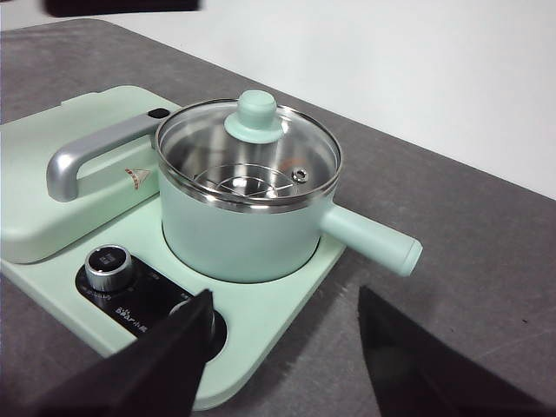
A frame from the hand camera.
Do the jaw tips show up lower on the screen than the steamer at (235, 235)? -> Yes.
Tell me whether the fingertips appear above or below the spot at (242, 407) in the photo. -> In the photo, the fingertips are above the spot at (242, 407).
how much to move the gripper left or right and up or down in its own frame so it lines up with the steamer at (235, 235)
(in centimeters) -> Move the gripper 3.8 cm to the left and 5.5 cm down.
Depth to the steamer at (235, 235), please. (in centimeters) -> Roughly 29.4 cm from the viewpoint.
